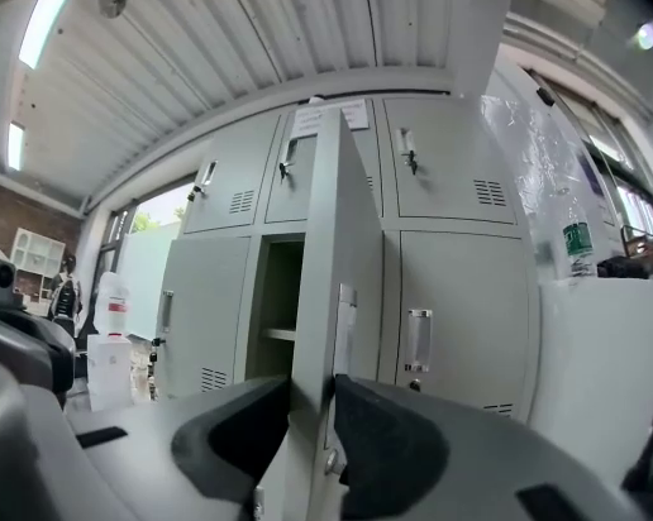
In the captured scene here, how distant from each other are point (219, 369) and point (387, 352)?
1.151 ft

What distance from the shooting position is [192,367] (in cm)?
34.5

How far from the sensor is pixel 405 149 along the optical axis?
15.93 inches

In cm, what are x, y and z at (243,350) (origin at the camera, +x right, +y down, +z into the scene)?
(-17.0, 18.5, 34.5)

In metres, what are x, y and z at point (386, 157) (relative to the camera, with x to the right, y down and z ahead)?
(0.138, -0.237, 0.409)

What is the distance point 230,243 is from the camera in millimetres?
427

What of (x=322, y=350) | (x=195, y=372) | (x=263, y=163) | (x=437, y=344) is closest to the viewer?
(x=322, y=350)

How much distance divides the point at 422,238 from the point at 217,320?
45.8 centimetres

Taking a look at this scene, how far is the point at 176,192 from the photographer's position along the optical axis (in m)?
1.829

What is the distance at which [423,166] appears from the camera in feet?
1.262

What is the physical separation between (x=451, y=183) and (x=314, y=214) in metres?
0.384

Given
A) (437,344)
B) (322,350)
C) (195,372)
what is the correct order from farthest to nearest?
(195,372) → (437,344) → (322,350)

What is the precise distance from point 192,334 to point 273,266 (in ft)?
0.846

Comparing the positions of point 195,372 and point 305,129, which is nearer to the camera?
point 195,372

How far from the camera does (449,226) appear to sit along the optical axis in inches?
13.13

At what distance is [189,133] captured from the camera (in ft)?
4.570

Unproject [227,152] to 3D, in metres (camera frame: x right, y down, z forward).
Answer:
(-0.323, -0.368, 0.553)

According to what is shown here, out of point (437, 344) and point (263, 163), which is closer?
point (437, 344)

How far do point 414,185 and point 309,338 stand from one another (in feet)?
1.284

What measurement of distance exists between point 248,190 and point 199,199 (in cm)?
19.4

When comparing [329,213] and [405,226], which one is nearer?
[329,213]

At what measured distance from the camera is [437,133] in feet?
1.325

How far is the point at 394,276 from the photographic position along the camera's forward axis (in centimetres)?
32.9
